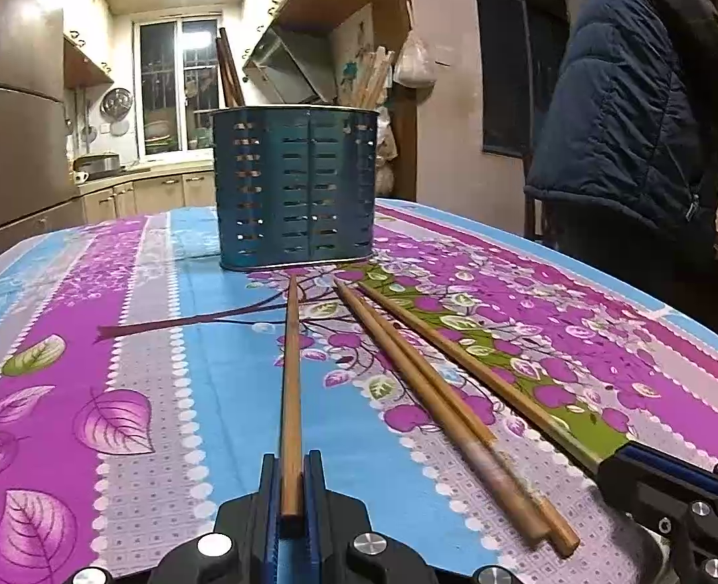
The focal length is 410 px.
I'm wondering how far point (92, 316) is from point (14, 110). Report lengths in mm. Answer in JSON. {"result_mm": 923}
Which is nearer to the camera, would you say: point (76, 82) or point (92, 316)? Answer in JSON. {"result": "point (92, 316)"}
What's the spatial distance between point (360, 377) and point (76, 82)? Report lengths in mm. Answer in JSON. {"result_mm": 3511}
How far does the camera sit from point (277, 343)? Report lengths in mm. Answer in JSON. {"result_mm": 223}
Am I right that point (14, 110) is closer to the camera than point (28, 542), or not? Answer in JSON. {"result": false}
What's the distance from my viewpoint to point (260, 85)? Report lengths in mm. Answer in JSON. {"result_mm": 3137}
How far is point (360, 377) from me, looking through this camera? Report lengths in mm. Answer in JSON. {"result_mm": 195}
how far apart point (260, 85) and point (277, 343)
Report lengths in mm. Answer in JSON. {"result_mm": 3517}
